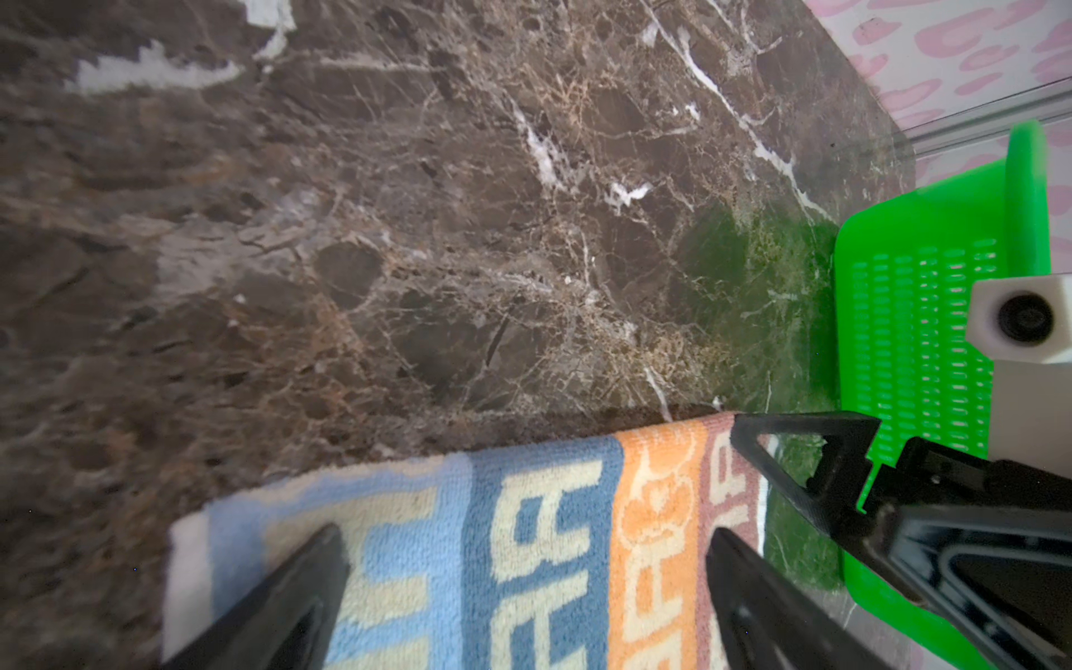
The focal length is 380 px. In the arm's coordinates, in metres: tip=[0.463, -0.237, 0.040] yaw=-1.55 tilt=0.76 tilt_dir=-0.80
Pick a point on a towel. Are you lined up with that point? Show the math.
Towel: at (526, 556)
Spot straight below the gripper: (475, 517)
Gap right in the picture ≈ 0.020 m
Gap up in the picture ≈ -0.016 m
Picture right, in the arm's axes = (cos(yaw), sin(yaw)) = (cos(-1.55), sin(-1.55)) = (0.021, -1.000)
Picture up, in the arm's axes = (-sin(yaw), cos(yaw)) = (1.000, 0.021)
Move = gap right × picture right + gap up × picture up = 0.020 × (0.021, -1.000) + (-0.016) × (1.000, 0.021) = (-0.016, -0.020) m
Target = tip + move = (0.463, -0.237) + (-0.016, -0.020) = (0.447, -0.257) m
Distance to move = √((-0.016)² + (-0.020)²) = 0.026 m
Lined up (within 0.02 m)? 0.026 ≥ 0.02, so no
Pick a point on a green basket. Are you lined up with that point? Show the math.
Green basket: at (962, 231)
Spot straight below the gripper: (475, 517)
Gap right in the picture ≈ 0.301 m
Gap up in the picture ≈ 0.113 m
Picture right, in the arm's axes = (cos(yaw), sin(yaw)) = (cos(-1.55), sin(-1.55)) = (0.021, -1.000)
Picture up, in the arm's axes = (-sin(yaw), cos(yaw)) = (1.000, 0.021)
Move = gap right × picture right + gap up × picture up = 0.301 × (0.021, -1.000) + 0.113 × (1.000, 0.021) = (0.119, -0.299) m
Target = tip + move = (0.463, -0.237) + (0.119, -0.299) = (0.582, -0.536) m
Distance to move = √(0.119² + (-0.299)²) = 0.322 m
Lined up (within 0.02 m)? 0.322 ≥ 0.02, so no
